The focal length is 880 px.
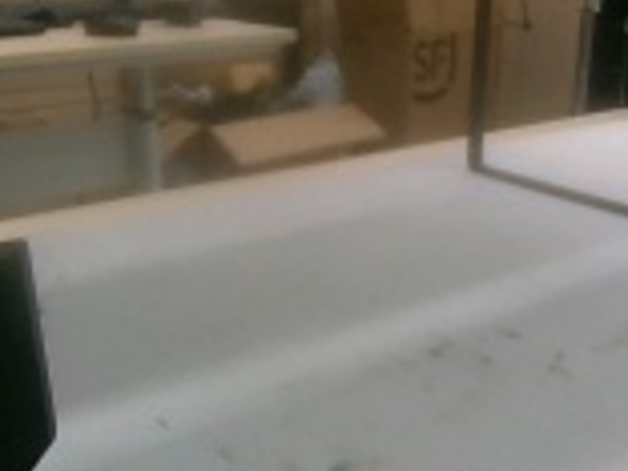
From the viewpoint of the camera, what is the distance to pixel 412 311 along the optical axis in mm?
335

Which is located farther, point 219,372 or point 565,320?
point 565,320

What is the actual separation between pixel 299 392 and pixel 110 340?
79mm

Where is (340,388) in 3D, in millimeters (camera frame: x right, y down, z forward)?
(9, 49, 280)

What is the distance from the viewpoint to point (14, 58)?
1.220 metres

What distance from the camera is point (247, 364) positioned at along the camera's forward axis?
0.297 meters

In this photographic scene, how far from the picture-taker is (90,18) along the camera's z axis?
4.364ft

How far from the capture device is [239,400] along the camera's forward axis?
27.4cm

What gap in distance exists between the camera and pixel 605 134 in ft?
2.055

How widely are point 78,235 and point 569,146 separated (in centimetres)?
33.7

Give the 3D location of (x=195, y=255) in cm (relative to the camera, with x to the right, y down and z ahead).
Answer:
(-5.2, 0.9, 39.5)

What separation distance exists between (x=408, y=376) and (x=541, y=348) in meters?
0.052

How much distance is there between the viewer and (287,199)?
0.478m

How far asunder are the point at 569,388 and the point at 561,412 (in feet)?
0.053

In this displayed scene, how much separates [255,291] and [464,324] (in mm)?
86

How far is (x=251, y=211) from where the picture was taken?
45.8 centimetres

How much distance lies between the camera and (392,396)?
0.273m

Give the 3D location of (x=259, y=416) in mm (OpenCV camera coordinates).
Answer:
(-16, 55, 265)

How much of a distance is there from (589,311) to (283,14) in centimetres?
120.3
